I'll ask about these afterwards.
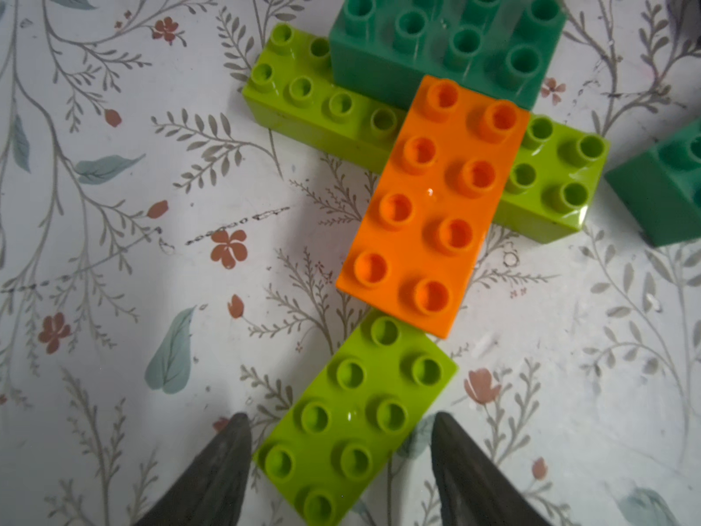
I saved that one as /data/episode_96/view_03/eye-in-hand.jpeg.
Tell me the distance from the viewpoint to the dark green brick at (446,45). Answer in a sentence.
The dark green brick at (446,45) sits about 9.0 cm away.
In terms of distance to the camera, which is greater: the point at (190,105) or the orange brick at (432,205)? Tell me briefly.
the point at (190,105)
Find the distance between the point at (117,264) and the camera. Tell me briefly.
12.0 cm, roughly.
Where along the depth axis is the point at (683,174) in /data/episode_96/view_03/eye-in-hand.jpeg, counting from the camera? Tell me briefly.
Roughly 9.6 cm.
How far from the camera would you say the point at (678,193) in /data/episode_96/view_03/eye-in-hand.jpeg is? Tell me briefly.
Somewhere near 9.6 cm.
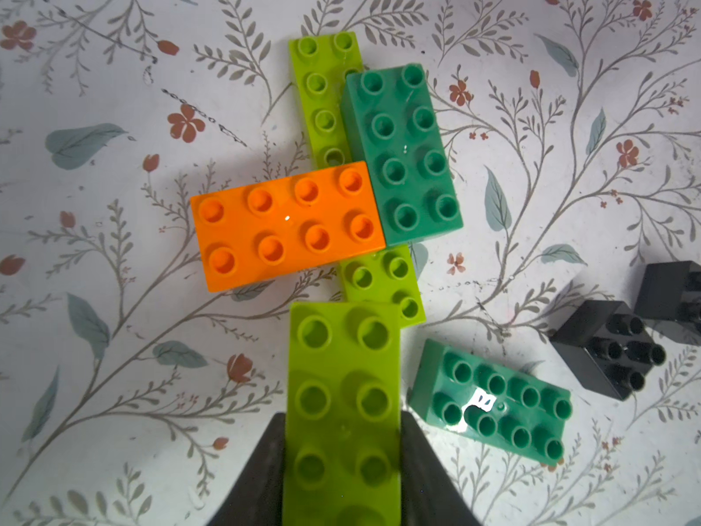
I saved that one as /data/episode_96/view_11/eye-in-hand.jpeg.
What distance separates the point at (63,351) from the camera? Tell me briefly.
12.2 cm, roughly.
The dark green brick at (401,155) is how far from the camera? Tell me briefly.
Looks like 12.1 cm.
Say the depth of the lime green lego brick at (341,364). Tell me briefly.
Depth: 7.8 cm.
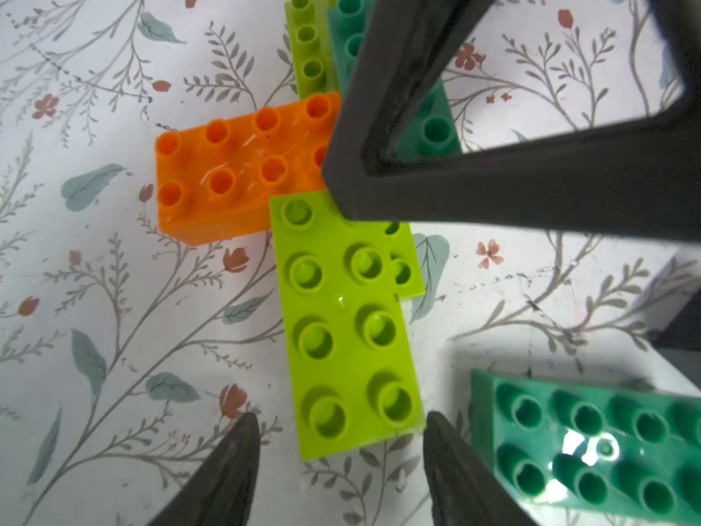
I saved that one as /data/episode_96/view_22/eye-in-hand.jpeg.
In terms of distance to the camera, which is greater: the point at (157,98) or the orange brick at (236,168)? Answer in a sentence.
That would be the point at (157,98).
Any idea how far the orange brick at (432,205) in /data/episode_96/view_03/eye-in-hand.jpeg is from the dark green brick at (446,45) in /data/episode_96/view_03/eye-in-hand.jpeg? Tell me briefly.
Close to 4.8 cm.
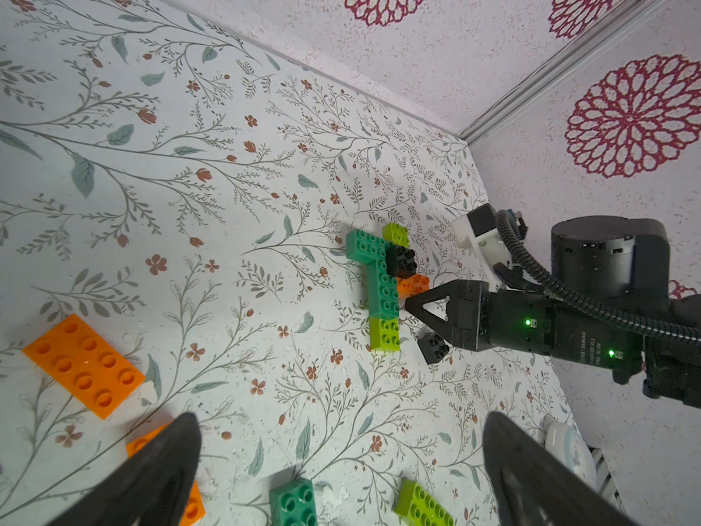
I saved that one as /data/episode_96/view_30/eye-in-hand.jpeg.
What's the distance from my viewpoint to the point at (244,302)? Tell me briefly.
Maybe 29.0 cm.
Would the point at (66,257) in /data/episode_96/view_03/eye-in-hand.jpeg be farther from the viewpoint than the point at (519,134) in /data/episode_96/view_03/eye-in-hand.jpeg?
Yes.
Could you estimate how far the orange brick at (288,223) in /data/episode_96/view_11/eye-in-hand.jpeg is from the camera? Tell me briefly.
Around 11.0 cm.
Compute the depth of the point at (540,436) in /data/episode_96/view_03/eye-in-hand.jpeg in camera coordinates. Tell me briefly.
10.2 cm from the camera.
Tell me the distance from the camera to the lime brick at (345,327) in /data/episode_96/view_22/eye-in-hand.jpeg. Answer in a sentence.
The camera is 7.8 cm from the lime brick at (345,327) in /data/episode_96/view_22/eye-in-hand.jpeg.
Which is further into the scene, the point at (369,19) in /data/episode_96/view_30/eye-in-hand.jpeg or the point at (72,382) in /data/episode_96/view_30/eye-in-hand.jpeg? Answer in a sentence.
The point at (369,19) in /data/episode_96/view_30/eye-in-hand.jpeg is further.
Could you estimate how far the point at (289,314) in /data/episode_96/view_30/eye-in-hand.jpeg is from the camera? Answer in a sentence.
The depth is 31.3 cm.
